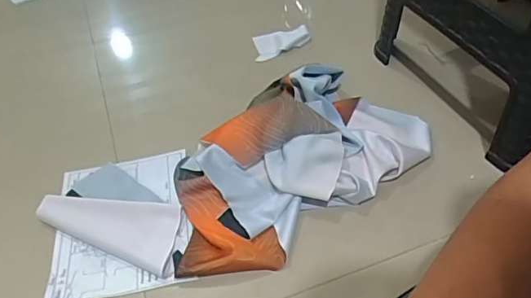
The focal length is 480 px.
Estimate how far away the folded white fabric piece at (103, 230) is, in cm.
59.3
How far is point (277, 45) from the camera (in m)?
0.830
